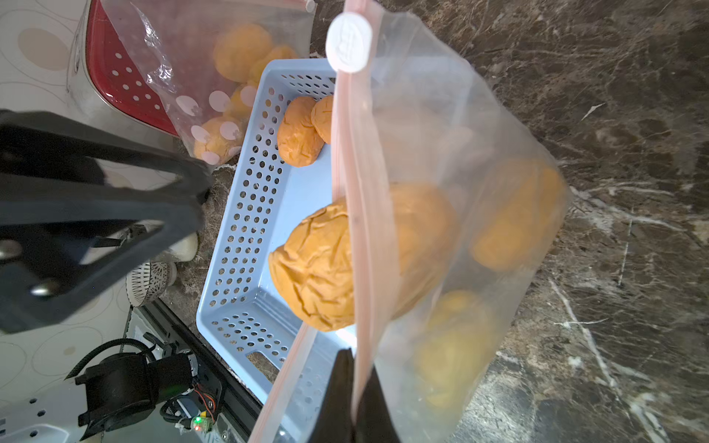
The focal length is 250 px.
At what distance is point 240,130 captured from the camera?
35.4 centimetres

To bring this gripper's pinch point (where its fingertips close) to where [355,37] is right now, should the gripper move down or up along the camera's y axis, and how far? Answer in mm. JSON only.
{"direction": "up", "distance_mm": 106}

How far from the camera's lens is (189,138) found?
13.58 inches

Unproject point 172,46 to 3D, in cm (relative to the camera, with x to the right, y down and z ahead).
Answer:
(-19.7, -17.6, 26.8)

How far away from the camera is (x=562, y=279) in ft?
0.69

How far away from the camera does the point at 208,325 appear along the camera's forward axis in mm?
324

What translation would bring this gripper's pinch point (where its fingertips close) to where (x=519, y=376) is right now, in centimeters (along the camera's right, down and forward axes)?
(14.6, 7.9, 12.4)

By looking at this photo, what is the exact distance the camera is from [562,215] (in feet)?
0.71

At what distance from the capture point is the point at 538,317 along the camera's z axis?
0.711ft

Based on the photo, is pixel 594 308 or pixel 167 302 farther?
pixel 167 302

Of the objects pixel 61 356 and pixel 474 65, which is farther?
pixel 61 356

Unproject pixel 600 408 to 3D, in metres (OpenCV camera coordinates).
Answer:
(0.193, 0.137, 0.192)

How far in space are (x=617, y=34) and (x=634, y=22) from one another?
1.2 cm

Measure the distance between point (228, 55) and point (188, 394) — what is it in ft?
1.70

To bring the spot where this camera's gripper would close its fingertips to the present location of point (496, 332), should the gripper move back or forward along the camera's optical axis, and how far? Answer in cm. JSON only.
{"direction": "forward", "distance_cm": 13.0}

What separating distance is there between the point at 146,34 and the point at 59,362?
2.322 ft

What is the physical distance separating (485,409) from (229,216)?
1.122 feet

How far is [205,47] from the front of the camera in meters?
0.29

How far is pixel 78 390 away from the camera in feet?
1.06

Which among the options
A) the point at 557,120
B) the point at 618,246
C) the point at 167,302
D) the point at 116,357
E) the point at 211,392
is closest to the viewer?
the point at 618,246

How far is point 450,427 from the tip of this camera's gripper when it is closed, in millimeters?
213

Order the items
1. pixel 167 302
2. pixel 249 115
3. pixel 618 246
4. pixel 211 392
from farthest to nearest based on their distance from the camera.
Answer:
pixel 167 302, pixel 211 392, pixel 249 115, pixel 618 246

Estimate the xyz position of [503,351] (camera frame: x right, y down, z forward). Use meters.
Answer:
(0.137, 0.112, 0.227)

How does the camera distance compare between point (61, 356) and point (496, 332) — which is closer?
point (496, 332)

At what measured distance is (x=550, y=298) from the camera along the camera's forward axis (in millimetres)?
214

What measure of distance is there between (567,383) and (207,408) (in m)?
0.49

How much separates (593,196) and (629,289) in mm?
72
